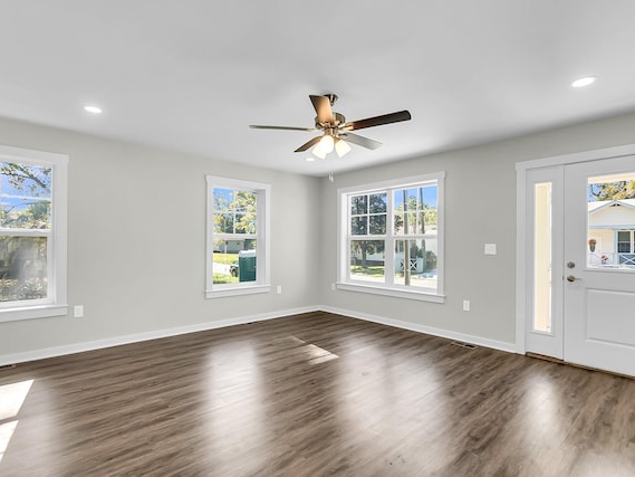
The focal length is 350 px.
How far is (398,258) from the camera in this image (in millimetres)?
5447

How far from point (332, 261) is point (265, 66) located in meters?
4.26

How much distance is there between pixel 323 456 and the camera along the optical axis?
208cm

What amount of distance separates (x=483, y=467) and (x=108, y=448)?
2.22 metres

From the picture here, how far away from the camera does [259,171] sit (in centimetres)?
564

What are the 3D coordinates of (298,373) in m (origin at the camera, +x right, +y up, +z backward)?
(-0.18, -1.30, -3.36)

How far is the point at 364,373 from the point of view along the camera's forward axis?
11.0 feet

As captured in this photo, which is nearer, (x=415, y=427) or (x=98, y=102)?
(x=415, y=427)

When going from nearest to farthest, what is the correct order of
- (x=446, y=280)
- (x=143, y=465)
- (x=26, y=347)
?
(x=143, y=465) → (x=26, y=347) → (x=446, y=280)

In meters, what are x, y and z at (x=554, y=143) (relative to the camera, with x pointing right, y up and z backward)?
(2.54, 1.02, -3.74)

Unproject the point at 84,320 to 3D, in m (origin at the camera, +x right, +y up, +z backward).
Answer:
(-2.67, -0.93, -4.02)

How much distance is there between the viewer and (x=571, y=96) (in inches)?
115

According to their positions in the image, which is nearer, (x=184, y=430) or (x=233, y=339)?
(x=184, y=430)

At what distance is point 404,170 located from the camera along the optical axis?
204 inches

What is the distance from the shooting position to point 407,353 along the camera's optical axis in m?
3.97

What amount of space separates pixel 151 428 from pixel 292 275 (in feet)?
12.8

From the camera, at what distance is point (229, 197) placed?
17.9ft

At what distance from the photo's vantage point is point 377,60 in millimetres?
2371

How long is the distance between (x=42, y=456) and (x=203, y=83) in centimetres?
267

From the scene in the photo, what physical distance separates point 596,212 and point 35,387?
17.8 ft

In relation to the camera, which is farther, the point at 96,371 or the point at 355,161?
the point at 355,161

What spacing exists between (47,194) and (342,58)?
3.61m

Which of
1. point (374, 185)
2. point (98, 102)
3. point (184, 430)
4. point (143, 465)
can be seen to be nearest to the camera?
point (143, 465)
